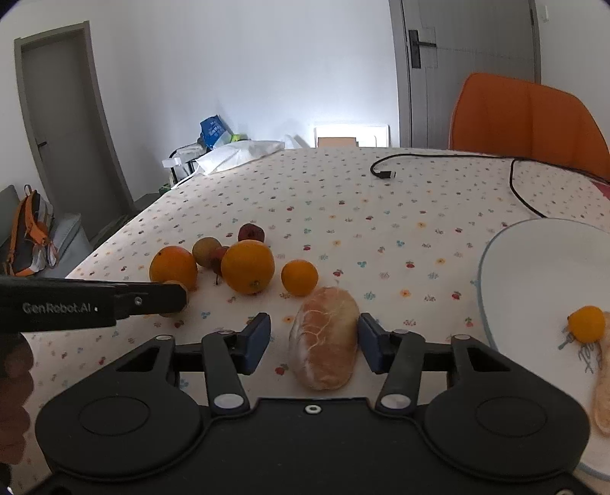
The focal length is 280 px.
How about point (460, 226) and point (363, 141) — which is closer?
point (460, 226)

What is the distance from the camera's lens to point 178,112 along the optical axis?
1831 millimetres

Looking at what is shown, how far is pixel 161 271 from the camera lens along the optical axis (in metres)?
0.195

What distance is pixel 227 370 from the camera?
6.9 cm

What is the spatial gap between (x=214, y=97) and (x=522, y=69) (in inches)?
78.36

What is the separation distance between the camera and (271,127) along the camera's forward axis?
174.6cm

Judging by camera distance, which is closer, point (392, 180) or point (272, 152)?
point (392, 180)

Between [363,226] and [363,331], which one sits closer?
[363,331]

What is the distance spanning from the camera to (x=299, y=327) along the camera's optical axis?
0.127 meters

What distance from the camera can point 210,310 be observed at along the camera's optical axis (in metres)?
0.196

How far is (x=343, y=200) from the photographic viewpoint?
0.312 meters

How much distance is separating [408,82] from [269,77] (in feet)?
2.788

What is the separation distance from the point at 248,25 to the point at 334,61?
2.064 ft

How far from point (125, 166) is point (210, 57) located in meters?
1.477

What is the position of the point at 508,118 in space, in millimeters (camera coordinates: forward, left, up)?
(509, -468, 321)

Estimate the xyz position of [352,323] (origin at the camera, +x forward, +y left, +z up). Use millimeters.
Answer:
(129, -18, -33)

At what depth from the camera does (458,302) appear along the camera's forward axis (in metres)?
0.171

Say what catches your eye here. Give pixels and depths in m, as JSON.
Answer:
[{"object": "plate", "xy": [534, 274], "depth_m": 0.154}]
